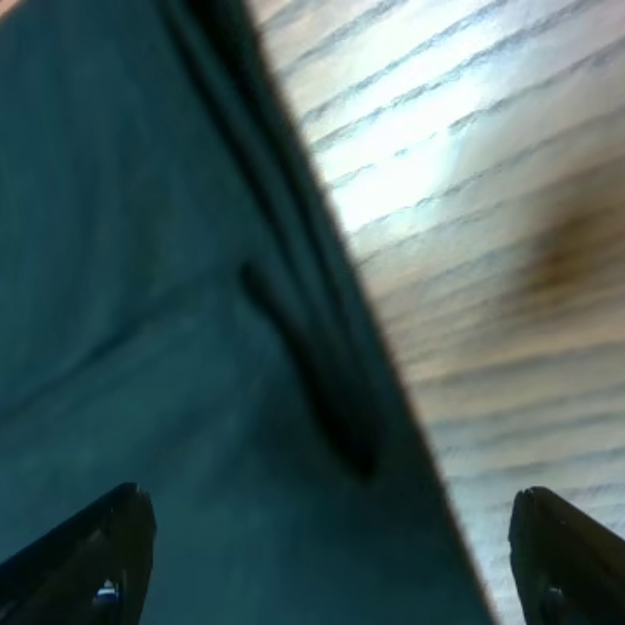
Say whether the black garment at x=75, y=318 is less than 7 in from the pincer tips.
Yes
